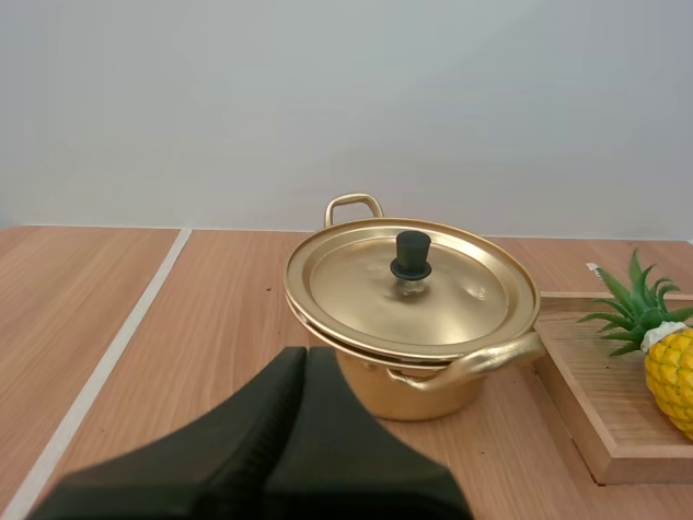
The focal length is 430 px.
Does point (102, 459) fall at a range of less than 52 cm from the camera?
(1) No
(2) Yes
(2) Yes
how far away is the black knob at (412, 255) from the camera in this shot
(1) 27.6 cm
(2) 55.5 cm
(1) 27.6 cm
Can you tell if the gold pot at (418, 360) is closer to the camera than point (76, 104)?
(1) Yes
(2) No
(1) Yes
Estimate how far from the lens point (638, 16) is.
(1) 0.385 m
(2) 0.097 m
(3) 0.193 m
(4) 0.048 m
(1) 0.385 m
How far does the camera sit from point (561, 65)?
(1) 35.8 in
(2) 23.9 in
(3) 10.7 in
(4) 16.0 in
(4) 16.0 in
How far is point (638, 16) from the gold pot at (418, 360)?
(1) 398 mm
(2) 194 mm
(1) 398 mm
